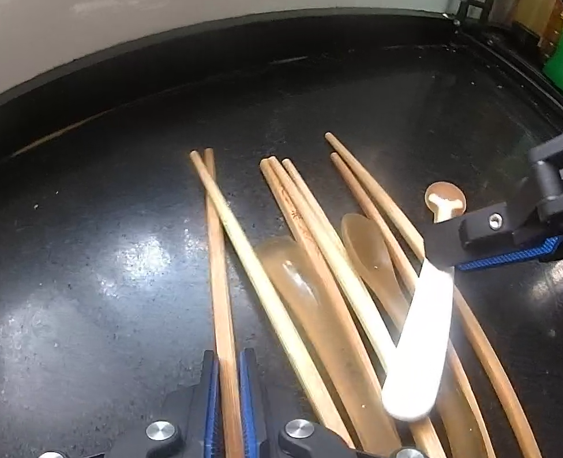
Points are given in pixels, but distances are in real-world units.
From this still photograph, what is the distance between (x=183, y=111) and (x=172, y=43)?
0.052 metres

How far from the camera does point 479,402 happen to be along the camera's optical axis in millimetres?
124

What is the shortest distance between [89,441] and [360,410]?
0.328ft

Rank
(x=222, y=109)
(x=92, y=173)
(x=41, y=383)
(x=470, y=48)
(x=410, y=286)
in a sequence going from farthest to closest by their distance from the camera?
(x=470, y=48) > (x=222, y=109) > (x=92, y=173) > (x=410, y=286) > (x=41, y=383)

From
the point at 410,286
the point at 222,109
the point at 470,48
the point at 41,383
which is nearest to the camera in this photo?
the point at 41,383

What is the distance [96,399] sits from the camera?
0.107 m

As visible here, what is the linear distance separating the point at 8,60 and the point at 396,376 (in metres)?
0.263

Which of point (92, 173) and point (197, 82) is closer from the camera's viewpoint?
point (92, 173)

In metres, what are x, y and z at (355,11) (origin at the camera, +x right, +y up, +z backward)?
(0.078, 0.207, -0.288)

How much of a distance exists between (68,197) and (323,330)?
5.70 inches

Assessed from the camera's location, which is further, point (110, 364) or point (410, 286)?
point (410, 286)

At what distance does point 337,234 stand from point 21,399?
158mm

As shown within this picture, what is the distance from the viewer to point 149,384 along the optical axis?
0.115 m

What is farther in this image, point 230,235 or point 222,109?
point 222,109

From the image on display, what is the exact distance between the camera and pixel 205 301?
139 mm

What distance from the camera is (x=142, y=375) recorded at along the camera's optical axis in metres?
0.117

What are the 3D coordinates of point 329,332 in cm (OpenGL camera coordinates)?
(1.9, -3.8, -13.0)

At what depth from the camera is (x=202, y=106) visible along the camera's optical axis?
0.727ft

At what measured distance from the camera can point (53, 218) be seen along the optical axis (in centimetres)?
15.5

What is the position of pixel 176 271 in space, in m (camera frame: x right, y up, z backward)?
(-0.045, -0.018, -0.145)

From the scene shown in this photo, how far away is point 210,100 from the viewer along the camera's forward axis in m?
0.227

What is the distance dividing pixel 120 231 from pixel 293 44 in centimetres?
21.4

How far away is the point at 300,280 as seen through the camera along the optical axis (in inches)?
5.64
